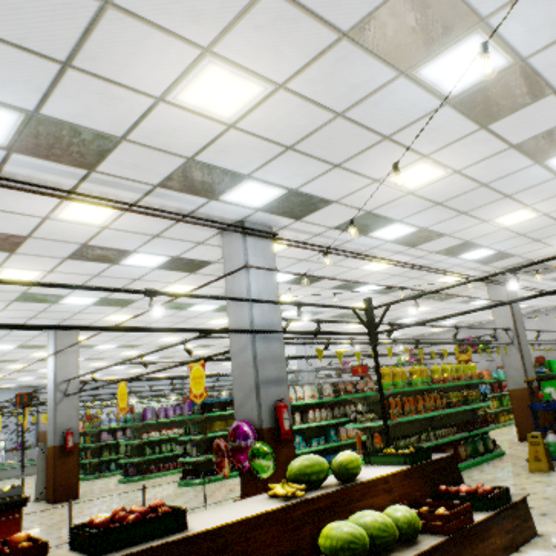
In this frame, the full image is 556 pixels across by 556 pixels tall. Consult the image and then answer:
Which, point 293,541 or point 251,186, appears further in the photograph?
point 251,186

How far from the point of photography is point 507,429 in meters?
18.2

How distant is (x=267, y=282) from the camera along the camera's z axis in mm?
8424

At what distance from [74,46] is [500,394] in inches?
792

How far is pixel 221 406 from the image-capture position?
1512 centimetres

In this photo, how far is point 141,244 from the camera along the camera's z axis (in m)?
9.16

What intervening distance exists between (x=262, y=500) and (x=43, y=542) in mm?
2138

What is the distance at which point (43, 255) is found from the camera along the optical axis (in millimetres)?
9240

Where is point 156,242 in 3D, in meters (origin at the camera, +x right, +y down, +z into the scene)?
(-2.16, -0.63, 9.15)

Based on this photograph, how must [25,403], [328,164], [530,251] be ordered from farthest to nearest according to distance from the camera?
[530,251], [25,403], [328,164]

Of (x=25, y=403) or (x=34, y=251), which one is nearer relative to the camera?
(x=25, y=403)

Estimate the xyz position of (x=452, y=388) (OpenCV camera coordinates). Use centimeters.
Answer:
(452, 284, 1223)

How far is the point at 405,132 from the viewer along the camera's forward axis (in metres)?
6.10

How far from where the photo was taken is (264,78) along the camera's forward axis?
4917 millimetres

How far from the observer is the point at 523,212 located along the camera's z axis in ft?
30.6

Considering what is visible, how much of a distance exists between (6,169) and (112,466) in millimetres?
16905

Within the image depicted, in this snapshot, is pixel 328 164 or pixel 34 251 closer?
pixel 328 164

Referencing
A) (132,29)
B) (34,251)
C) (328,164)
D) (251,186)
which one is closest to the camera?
(132,29)

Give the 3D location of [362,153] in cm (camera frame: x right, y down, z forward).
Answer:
(116, -167, 655)

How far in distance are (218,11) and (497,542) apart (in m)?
5.82

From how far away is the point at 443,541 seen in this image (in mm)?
4431

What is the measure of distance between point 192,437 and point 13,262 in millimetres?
7343

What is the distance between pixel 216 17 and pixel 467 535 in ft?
17.6
